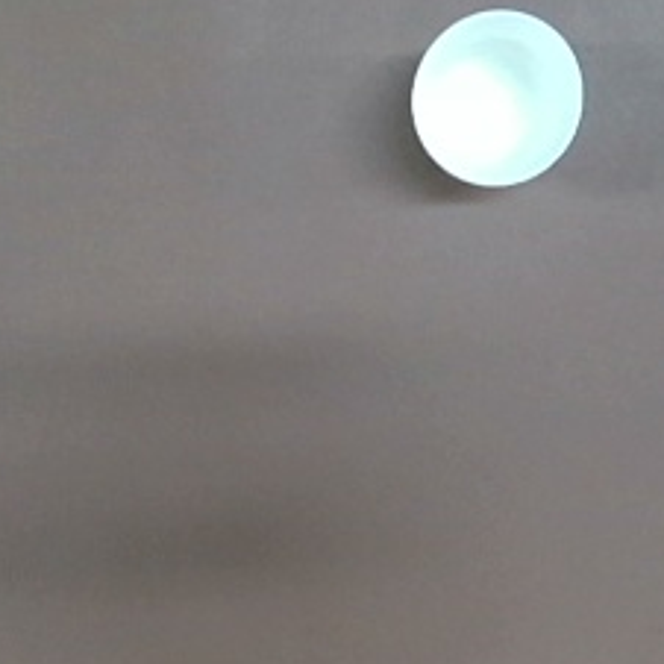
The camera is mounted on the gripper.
the white round cup at (498, 101) width ... 7.7 centimeters
